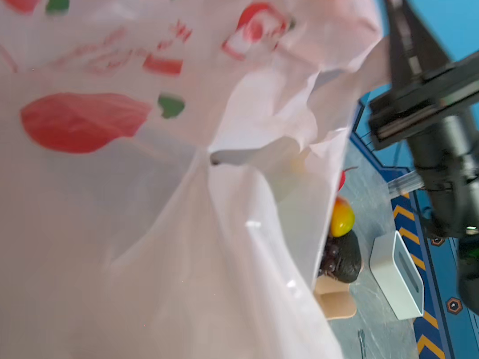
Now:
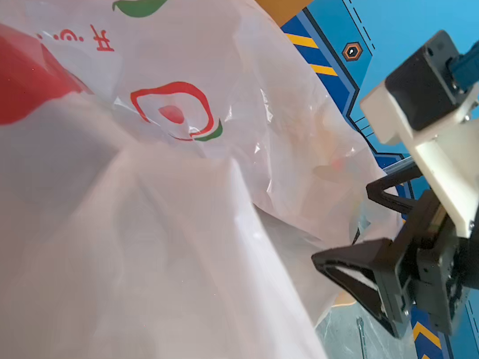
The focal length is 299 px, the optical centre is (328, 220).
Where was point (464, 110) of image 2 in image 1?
moved
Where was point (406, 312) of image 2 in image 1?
moved
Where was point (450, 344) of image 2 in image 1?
out of view
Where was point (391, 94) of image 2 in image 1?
moved
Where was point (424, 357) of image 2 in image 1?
out of view
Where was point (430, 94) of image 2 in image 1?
moved
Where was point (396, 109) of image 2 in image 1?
moved
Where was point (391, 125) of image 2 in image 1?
moved
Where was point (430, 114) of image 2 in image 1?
moved
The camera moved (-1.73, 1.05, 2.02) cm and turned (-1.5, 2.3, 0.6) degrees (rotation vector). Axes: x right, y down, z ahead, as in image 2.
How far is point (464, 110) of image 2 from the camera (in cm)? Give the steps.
In image 1: it moved, so can't triangulate
Depth by eye ≈ 14.8 cm
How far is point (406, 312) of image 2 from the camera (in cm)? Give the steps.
In image 1: it moved, so can't triangulate
Depth by eye ≈ 18.2 cm
